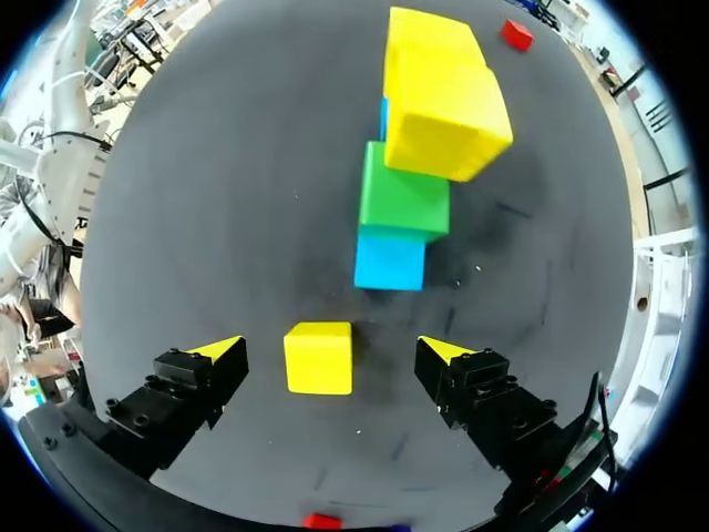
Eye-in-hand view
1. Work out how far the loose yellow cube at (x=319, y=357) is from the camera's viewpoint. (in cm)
About 9.7 cm.
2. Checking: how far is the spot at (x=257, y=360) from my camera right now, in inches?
About 5.1 in.
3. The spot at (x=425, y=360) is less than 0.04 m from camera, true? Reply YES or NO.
NO.
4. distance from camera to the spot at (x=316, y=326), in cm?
About 11.8 cm.
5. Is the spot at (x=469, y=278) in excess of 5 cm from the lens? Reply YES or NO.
YES.
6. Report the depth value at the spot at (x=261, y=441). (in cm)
About 12.6 cm.
